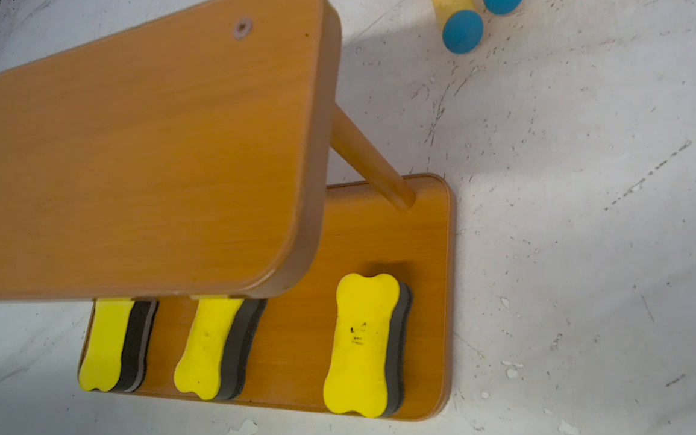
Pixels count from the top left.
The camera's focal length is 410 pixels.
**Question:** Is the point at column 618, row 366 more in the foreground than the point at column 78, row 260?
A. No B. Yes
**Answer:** A.

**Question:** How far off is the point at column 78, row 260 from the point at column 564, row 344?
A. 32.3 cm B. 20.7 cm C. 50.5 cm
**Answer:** B.

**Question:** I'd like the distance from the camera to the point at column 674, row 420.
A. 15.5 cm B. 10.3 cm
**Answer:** A.

